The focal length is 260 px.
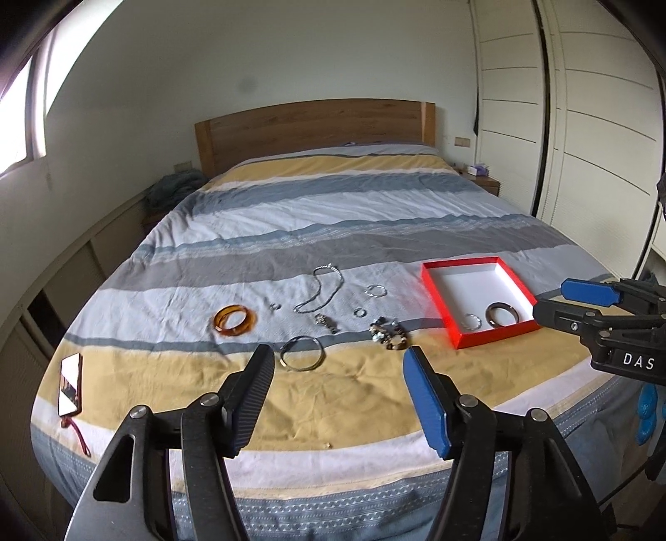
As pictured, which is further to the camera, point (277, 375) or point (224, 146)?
point (224, 146)

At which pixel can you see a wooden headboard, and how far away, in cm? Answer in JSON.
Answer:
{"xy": [316, 125], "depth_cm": 159.3}

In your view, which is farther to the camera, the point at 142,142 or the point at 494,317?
the point at 142,142

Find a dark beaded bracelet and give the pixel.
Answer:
[389,333]

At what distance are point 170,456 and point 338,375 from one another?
0.901 ft

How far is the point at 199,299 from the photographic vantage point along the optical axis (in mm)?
501

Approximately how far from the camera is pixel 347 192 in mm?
1053

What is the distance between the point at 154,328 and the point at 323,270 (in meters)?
0.391

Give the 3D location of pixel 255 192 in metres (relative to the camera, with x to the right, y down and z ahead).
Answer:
(-0.413, -0.455, 1.176)

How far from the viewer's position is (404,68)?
4.651 feet

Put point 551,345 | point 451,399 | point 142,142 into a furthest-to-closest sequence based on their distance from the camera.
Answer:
point 142,142
point 551,345
point 451,399

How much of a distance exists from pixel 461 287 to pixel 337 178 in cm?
96.4

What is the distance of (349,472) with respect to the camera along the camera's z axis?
9.33 inches

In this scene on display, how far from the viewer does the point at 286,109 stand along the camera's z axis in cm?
149.6

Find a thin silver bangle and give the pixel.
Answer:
(300,354)

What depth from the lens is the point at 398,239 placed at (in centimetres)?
67.4

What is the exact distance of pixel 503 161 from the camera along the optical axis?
156.7cm

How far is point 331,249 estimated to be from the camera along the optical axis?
643 mm

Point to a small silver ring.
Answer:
(472, 321)

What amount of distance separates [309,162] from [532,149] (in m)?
1.549

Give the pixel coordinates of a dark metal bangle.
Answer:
(503,314)

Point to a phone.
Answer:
[69,385]

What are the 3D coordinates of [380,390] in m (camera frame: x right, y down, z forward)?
(0.057, 0.145, 0.325)
